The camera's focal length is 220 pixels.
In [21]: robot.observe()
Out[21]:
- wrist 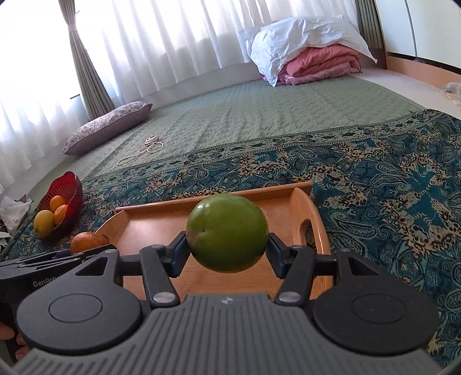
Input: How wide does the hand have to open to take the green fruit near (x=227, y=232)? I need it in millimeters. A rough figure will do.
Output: 47
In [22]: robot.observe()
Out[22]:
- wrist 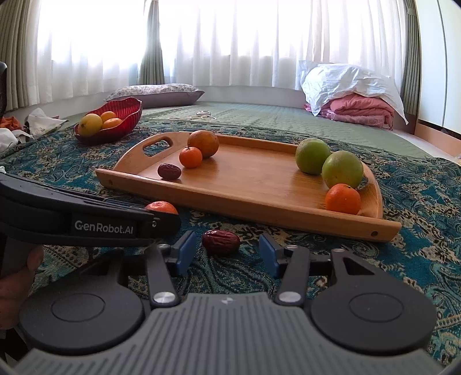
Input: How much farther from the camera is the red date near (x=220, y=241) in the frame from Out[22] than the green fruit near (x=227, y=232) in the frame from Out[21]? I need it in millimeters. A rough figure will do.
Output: 56
